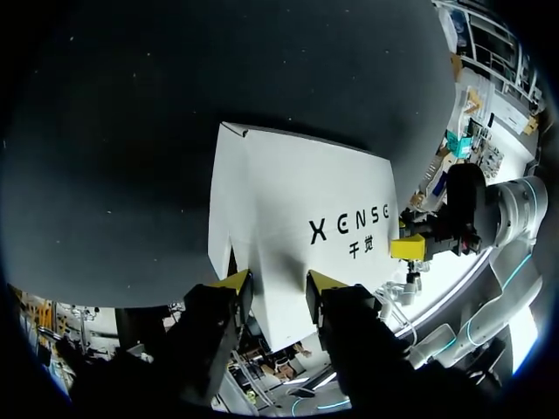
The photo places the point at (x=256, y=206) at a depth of 98 mm.
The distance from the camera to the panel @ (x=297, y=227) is 111 mm.
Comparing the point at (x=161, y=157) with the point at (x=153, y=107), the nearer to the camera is the point at (x=153, y=107).
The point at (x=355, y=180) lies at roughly 150 mm from the camera.
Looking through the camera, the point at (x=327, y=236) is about 128 mm away.
